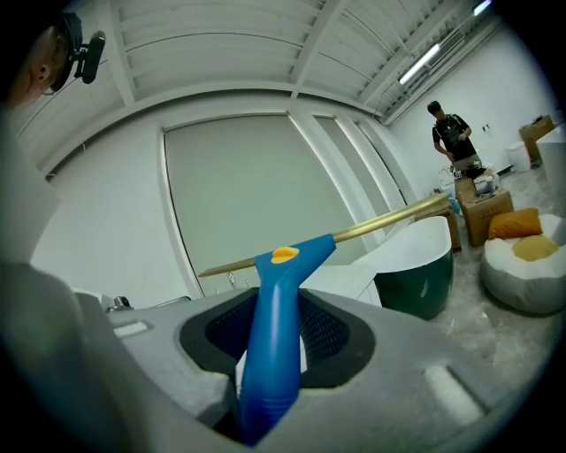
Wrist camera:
**Could you tell me how far apart the surface at column 300, row 126 and the surface at column 233, row 172 really are?**
1073 mm.

**What's the camera's distance to the surface at column 164, row 246?**
642 mm.

**From where this photo was taken, how far away is the surface at column 233, row 172?**
1075 mm.

**Find the distance between the surface at column 300, row 126 and the camera.**
1446 mm.

**Please verify whether the lens is less than 1700 mm from the surface at column 205, row 177.**
Yes.

**What is the depth value of the surface at column 215, row 259?**
868 mm.

